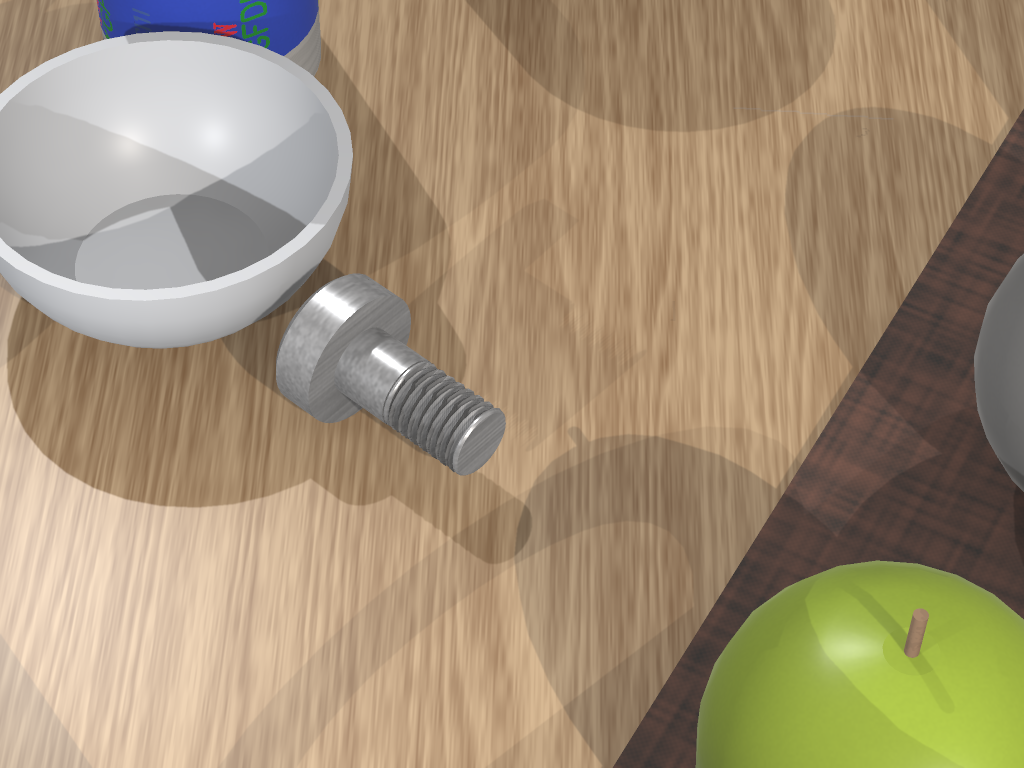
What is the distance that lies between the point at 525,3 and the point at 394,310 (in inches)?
5.13

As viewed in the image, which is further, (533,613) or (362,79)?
(362,79)

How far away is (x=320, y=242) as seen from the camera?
1.540 ft

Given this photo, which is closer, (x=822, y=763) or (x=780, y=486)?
(x=822, y=763)

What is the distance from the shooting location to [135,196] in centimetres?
51.5

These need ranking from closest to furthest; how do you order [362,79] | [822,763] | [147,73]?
[822,763]
[147,73]
[362,79]

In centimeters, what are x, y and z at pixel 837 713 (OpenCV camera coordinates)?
(5.2, 5.3, 36.3)

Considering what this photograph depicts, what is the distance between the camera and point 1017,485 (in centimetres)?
44.7

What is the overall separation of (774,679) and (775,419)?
0.385 feet

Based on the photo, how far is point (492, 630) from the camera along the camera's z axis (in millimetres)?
444

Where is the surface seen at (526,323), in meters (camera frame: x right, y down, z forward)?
(0.003, -0.013, 0.497)

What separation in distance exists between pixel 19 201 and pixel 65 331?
0.030m

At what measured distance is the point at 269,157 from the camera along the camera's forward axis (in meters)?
0.511

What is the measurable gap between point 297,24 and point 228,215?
0.051 m

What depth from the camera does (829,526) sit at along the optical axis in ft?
1.507

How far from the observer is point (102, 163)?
512 millimetres

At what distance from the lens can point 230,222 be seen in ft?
1.676
